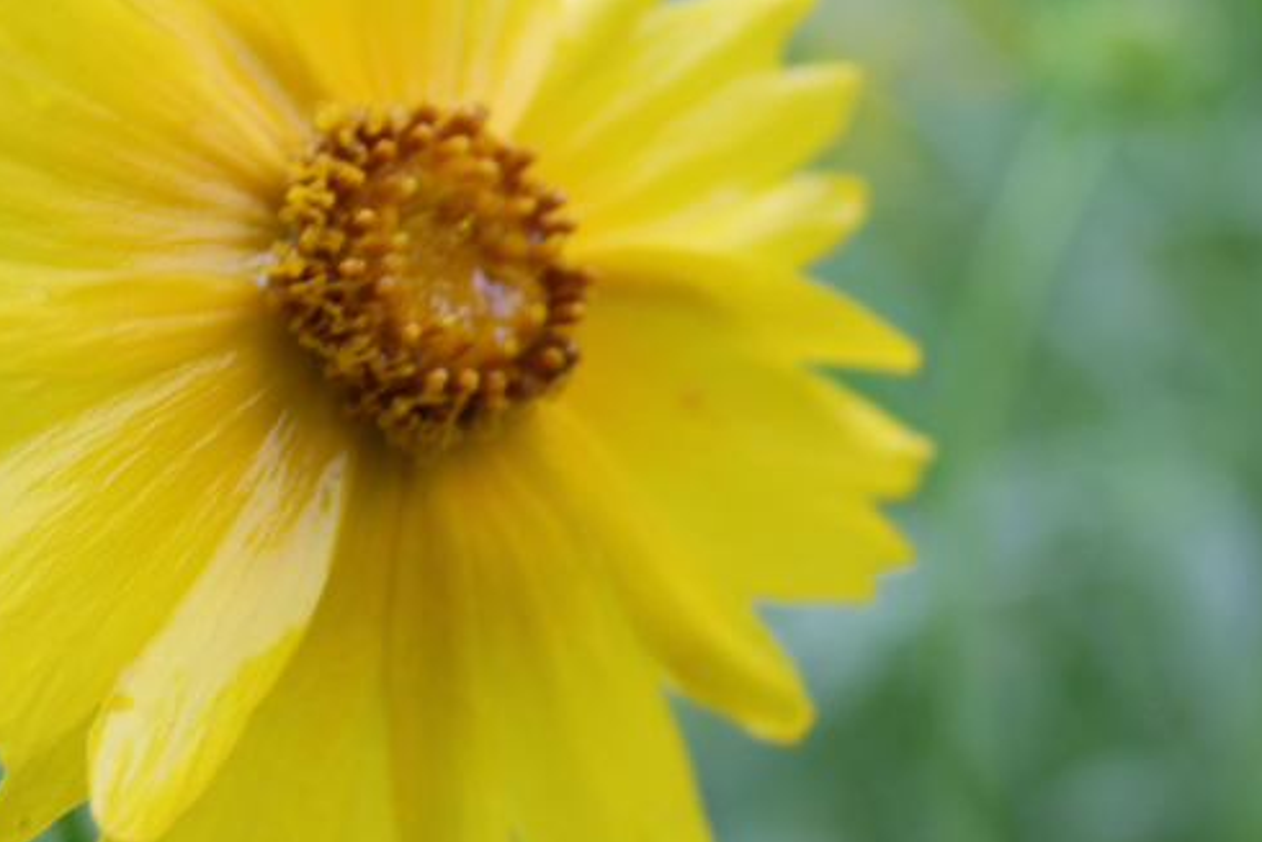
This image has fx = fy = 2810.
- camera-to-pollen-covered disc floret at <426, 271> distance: 112 mm
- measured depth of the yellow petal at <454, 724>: 110 mm
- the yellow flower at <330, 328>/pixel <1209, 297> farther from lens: Pixel <1209, 297>
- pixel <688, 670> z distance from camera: 115 mm
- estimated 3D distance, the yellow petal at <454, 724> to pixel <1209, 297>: 139 mm
